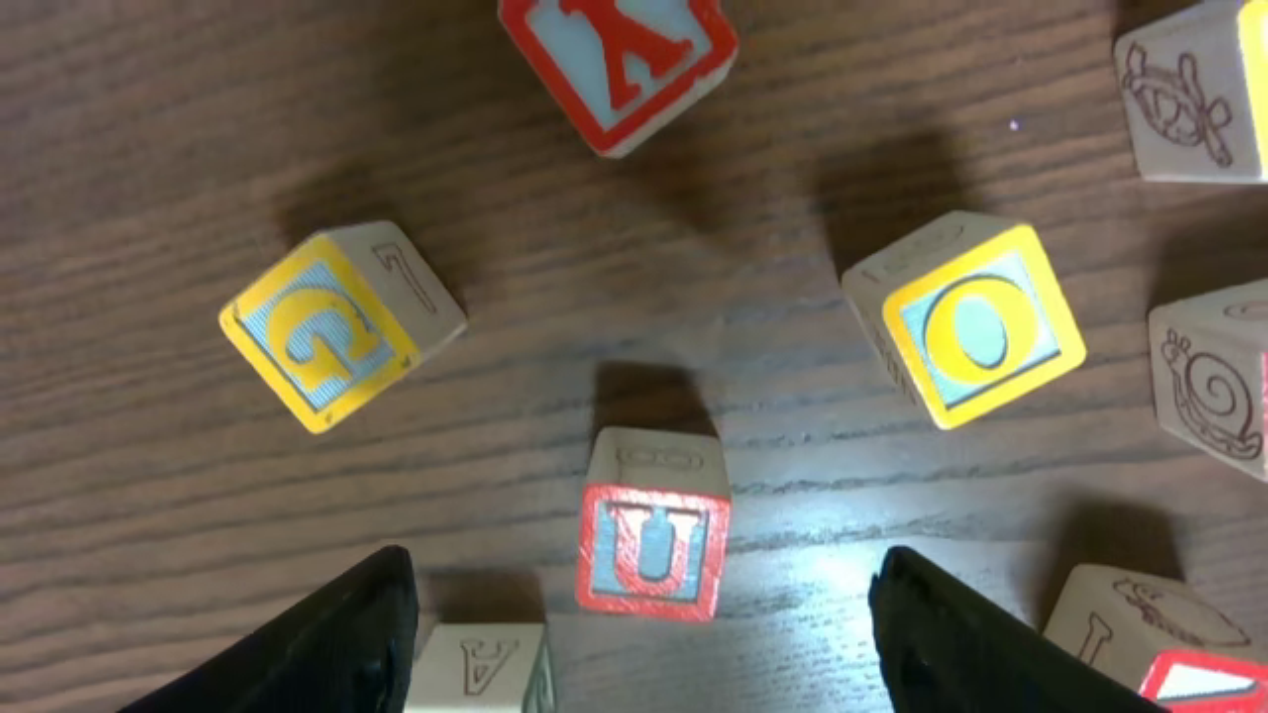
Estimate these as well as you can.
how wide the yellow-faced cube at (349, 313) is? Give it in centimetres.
4.0 centimetres

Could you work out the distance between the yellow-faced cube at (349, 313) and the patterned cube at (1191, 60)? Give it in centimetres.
The distance is about 15.8 centimetres.

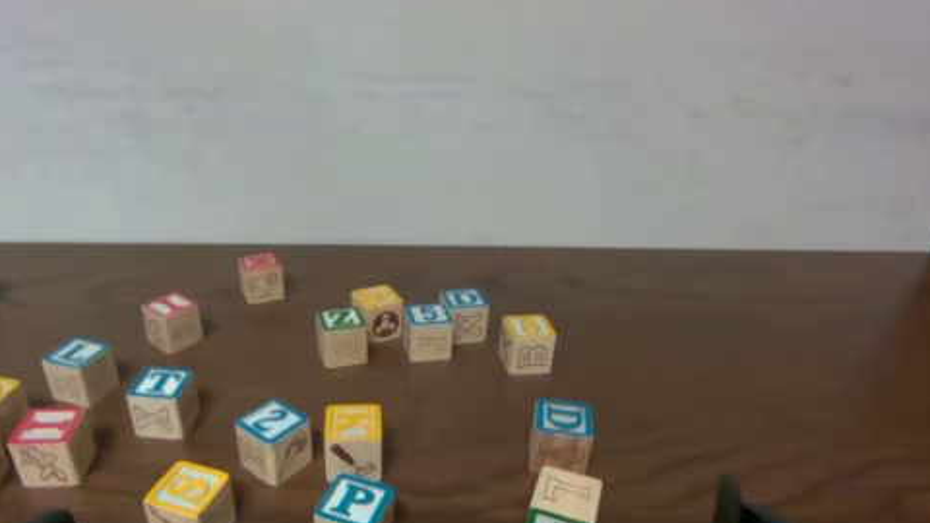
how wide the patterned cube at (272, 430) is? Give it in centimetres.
4.3 centimetres

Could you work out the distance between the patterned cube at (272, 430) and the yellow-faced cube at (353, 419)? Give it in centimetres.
The distance is about 4.4 centimetres.

